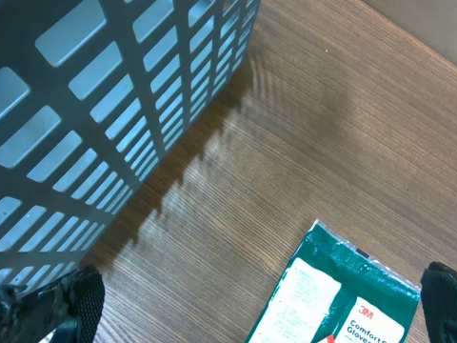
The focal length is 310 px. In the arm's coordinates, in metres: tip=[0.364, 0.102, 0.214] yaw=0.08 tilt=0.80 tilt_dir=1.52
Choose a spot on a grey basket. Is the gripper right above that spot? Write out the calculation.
Grey basket: pixel (93, 75)
Spot straight below the gripper: (234, 279)
Offset right in the picture ≈ -0.069 m
Offset up in the picture ≈ 0.080 m
Picture right, in the arm's axes = (cos(yaw), sin(yaw)) = (cos(0.08), sin(0.08)) = (0.997, 0.080)
Picture up, in the arm's axes = (-sin(yaw), cos(yaw)) = (-0.080, 0.997)
Move = offset right × picture right + offset up × picture up = -0.069 × (0.997, 0.080) + 0.080 × (-0.080, 0.997) = (-0.075, 0.074) m
Target = tip + move = (0.364, 0.102) + (-0.075, 0.074) = (0.289, 0.176) m
Length of the move = √((-0.075)² + 0.074²) = 0.105 m
Lined up (within 0.02 m)? 0.105 ≥ 0.02, so no
